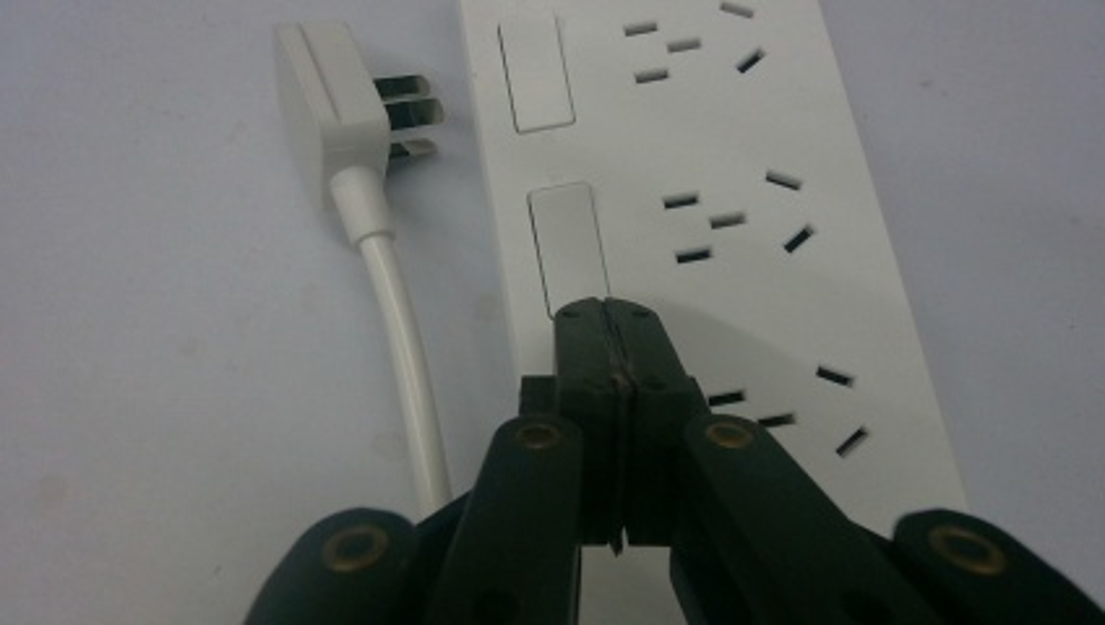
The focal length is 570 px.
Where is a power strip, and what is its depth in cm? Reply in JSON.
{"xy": [681, 188], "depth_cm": 12.7}
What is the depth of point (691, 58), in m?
0.133
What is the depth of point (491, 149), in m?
0.131
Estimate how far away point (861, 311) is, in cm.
12.0
